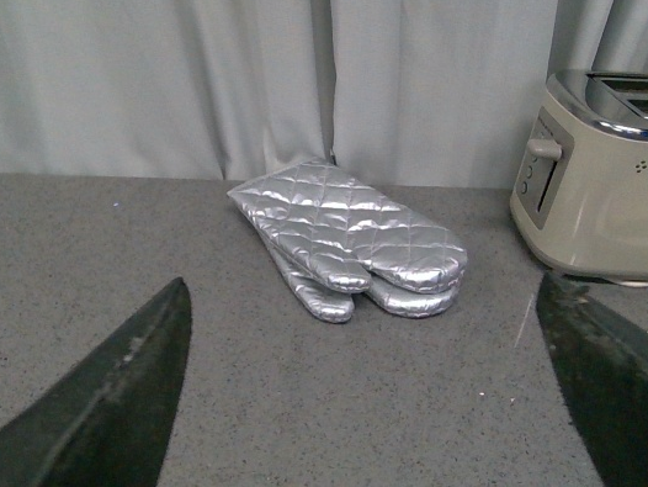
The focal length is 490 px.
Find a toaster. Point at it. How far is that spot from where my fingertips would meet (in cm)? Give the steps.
Where the fingertips would meet: at (361, 287), depth ≈ 10.2 cm
Toaster: at (609, 200), depth ≈ 46.3 cm
Forward = object depth - fingertip depth = 46.3 - 10.2 = 36.1 cm
Right of the fingertips ≈ 27.3 cm
Down from the fingertips ≈ -1.6 cm
Total distance = sqrt(forward^2 + right^2 + down^2) = sqrt(36.1^2 + 27.3^2 + (-1.6)^2) = 45.3 cm
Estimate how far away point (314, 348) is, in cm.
44.3
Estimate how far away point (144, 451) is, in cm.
7.7
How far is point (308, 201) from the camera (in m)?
0.59
